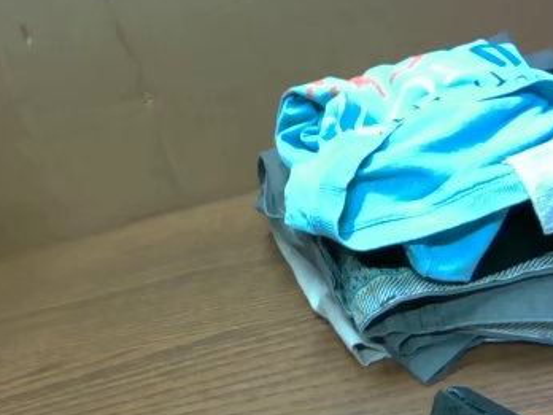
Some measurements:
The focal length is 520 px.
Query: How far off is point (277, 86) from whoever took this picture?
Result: Roughly 594 millimetres.
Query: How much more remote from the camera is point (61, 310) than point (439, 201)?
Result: Roughly 186 millimetres.
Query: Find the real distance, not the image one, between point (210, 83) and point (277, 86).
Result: Roughly 75 millimetres.
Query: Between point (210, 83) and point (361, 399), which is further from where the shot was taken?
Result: Point (210, 83).
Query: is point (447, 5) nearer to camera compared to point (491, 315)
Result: No.
